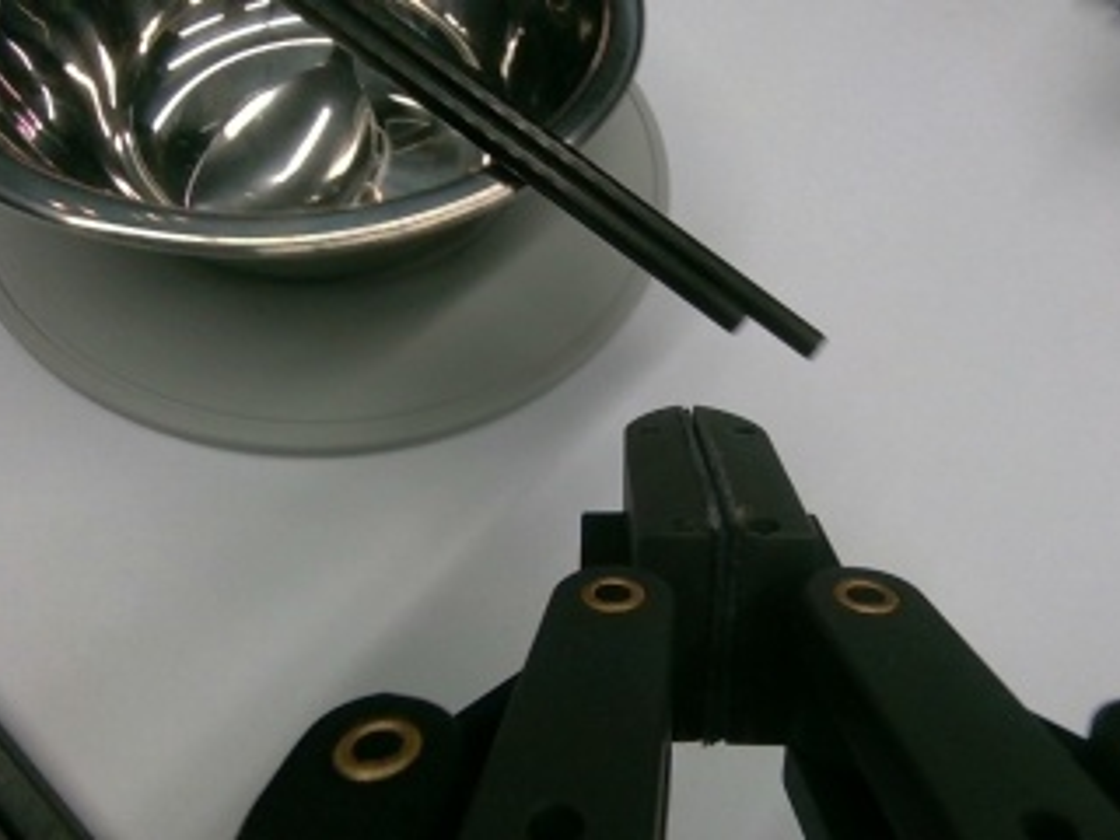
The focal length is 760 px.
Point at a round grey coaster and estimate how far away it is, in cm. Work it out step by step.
Pixel: (250, 362)
Edges: (0, 318), (616, 326)
Apparent size = √((616 − 0)² + (326 − 318)²) = 616 px
Real size ≈ 12.6 cm
Depth = focal length × real size ÷ apparent size = 760 × 12.6 ÷ 616 = 15.5 cm
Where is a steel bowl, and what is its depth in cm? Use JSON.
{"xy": [173, 124], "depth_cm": 16.9}
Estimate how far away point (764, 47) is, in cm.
23.4
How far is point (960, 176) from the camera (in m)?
0.224
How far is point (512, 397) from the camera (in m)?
0.162
